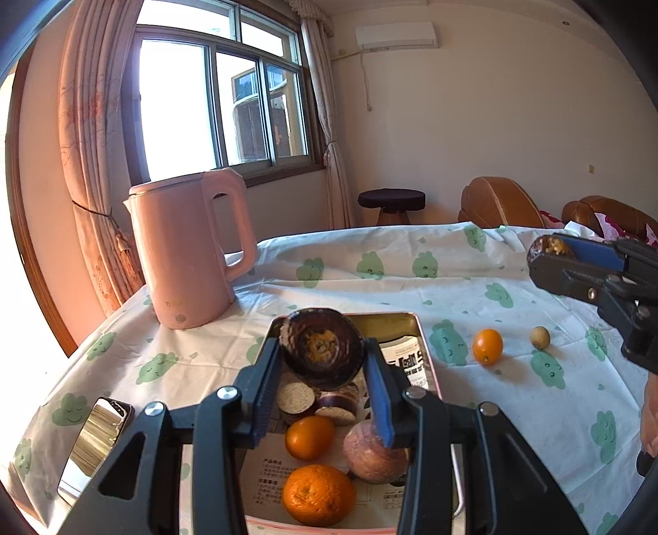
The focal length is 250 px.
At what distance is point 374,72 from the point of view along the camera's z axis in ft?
5.962

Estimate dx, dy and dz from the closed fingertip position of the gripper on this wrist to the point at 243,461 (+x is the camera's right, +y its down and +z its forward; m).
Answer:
(-0.062, 0.109, 0.026)

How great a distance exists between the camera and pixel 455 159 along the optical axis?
1956 mm

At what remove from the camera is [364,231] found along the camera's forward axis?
0.432 meters

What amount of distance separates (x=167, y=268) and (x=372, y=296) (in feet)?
0.948

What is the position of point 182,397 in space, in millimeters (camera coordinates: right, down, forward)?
(-148, 123, 217)

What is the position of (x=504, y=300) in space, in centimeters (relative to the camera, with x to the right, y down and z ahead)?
(27.0, 2.8, 30.0)

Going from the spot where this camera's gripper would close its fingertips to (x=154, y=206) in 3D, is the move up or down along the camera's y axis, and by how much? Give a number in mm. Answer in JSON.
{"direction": "up", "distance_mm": 131}

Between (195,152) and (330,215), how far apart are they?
4.960ft

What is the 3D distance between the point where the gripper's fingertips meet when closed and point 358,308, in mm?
198

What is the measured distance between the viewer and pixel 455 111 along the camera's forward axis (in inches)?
67.86

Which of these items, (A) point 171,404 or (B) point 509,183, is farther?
(B) point 509,183

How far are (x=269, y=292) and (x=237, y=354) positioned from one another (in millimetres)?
134

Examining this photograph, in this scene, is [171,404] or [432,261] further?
[432,261]

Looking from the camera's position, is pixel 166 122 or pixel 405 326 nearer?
pixel 405 326

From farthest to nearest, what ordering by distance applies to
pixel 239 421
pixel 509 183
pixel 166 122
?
pixel 509 183 → pixel 166 122 → pixel 239 421

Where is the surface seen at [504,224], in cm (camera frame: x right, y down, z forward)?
(93.3, -29.2, 101.4)

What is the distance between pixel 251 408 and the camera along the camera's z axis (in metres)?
0.071

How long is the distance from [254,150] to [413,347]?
5.719 feet

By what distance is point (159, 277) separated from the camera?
0.298m

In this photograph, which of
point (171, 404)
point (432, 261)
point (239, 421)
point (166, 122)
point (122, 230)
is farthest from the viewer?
point (166, 122)

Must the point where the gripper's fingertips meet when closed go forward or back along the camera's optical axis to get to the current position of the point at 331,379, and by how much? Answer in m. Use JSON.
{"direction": "back", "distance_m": 0.027}

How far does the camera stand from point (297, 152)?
202.7 cm

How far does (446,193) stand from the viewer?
2.145 metres

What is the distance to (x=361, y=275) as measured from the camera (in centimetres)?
39.1

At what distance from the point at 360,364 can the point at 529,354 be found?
245mm

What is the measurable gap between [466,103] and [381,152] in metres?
1.051
